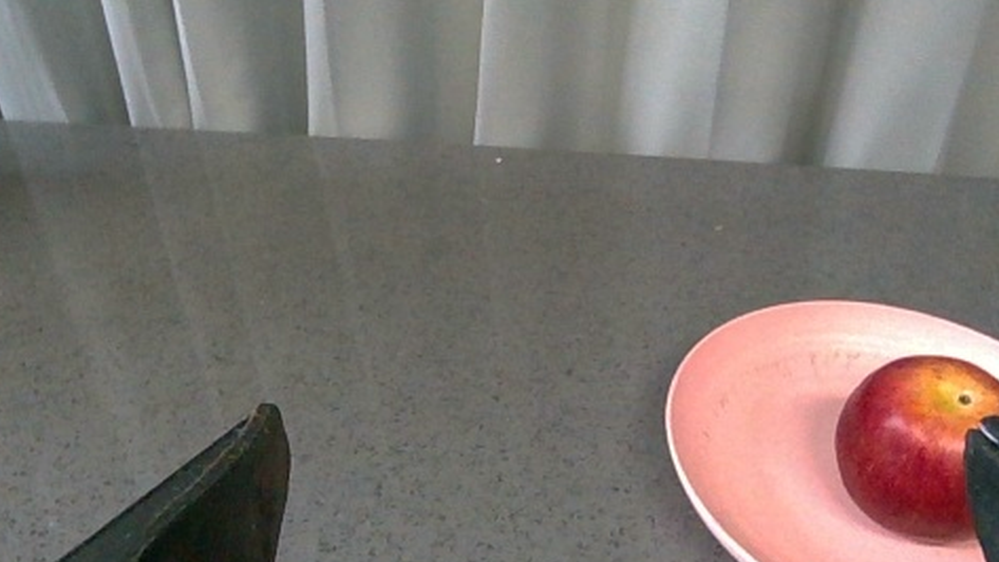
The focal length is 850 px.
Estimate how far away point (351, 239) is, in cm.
61.1
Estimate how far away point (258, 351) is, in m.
0.499
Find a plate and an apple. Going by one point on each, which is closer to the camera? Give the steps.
Plate: pixel (761, 389), depth: about 46.7 cm
Apple: pixel (902, 429), depth: about 35.8 cm
Depths: 35.8 < 46.7
Closer: apple
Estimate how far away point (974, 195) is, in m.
0.687
